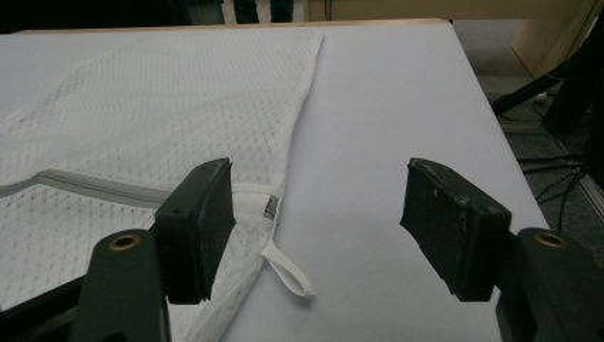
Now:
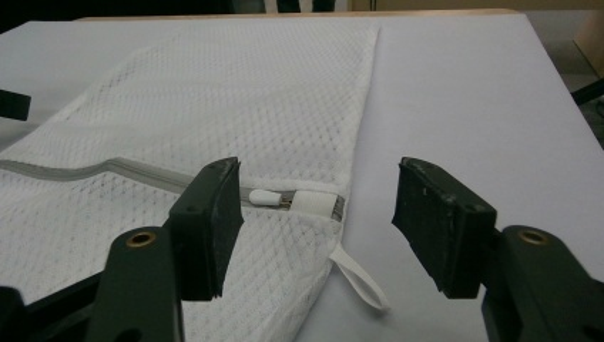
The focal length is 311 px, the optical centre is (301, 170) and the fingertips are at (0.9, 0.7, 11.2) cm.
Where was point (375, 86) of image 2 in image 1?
[314, 91]
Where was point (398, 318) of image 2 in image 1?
[323, 305]
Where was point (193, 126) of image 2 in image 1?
[133, 135]
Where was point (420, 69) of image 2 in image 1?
[358, 75]
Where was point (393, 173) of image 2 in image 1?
[328, 173]
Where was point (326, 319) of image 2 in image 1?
[256, 312]
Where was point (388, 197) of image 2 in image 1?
[319, 195]
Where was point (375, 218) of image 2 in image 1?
[306, 216]
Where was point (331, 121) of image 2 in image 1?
[267, 125]
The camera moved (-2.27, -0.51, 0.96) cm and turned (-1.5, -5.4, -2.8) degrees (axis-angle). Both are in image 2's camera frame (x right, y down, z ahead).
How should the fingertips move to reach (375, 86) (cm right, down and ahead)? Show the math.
Same point in image 1: (314, 91)
Lens distortion: small
Without the rotation = (314, 91) rotated by (1.5, 5.4, 2.8) degrees = (348, 83)
Shift in x = 348 − 375 = -27 px
Pixels from centre = 348 − 301 = 47 px
Depth = (focal length × move right − pixels from centre × move ahead) / shift = (311 × (-2.27) − 47 × 0.96) / (-27) = (-705.97 − 45.12) / (-27) = -751.09 / (-27) = 27.8 cm
Right of the camera = (x − centre x) × depth / focal length = (375 − 301) × 27.8 / 311 = 6.6 cm
Down from the camera = (y − centre y) × depth / focal length = (86 − 170) × 27.8 / 311 = -7.5 cm
Offset = (right, down, depth) − fingertips = (6.6, -7.5, 27.8) − (0.9, 0.7, 11.2) = (5.7, -8.2, 16.6) cm
Between the fingers? no
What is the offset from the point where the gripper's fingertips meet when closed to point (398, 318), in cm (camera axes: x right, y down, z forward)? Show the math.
Same point in image 1: (323, 305)
Lens distortion: small
Without the rotation = (323, 305) rotated by (1.5, 5.4, 2.8) degrees = (346, 298)
Shift in x = 346 − 398 = -52 px
Pixels from centre = 346 − 301 = 45 px
Depth = (focal length × move right − pixels from centre × move ahead) / shift = (311 × (-2.27) − 45 × 0.96) / (-52) = (-705.97 − 43.2) / (-52) = -749.17 / (-52) = 14.4 cm
Right of the camera = (x − centre x) × depth / focal length = (398 − 301) × 14.4 / 311 = 4.5 cm
Down from the camera = (y − centre y) × depth / focal length = (318 − 170) × 14.4 / 311 = 6.9 cm
Offset = (right, down, depth) − fingertips = (4.5, 6.9, 14.4) − (0.9, 0.7, 11.2) = (3.6, 6.2, 3.2) cm
Between the fingers? no
